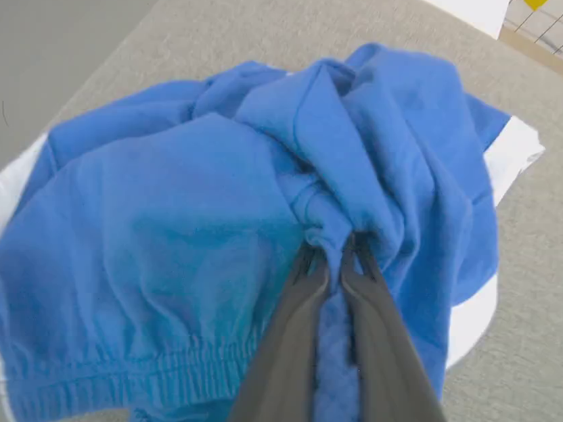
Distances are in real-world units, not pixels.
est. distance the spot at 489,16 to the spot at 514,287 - 61.1cm
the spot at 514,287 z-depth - 17.8cm
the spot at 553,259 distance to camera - 18.5cm
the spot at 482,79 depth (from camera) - 23.7cm
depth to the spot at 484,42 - 25.8cm
